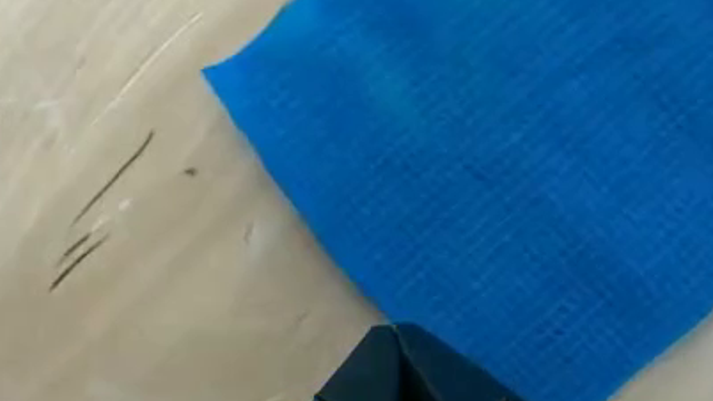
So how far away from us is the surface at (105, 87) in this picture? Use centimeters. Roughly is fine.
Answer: I'd estimate 12 cm.
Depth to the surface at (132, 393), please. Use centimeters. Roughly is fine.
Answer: It's 11 cm away.
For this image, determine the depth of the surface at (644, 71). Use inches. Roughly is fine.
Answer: Maybe 5 in.
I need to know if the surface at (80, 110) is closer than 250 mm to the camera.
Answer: Yep
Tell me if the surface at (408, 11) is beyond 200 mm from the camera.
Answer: Nope
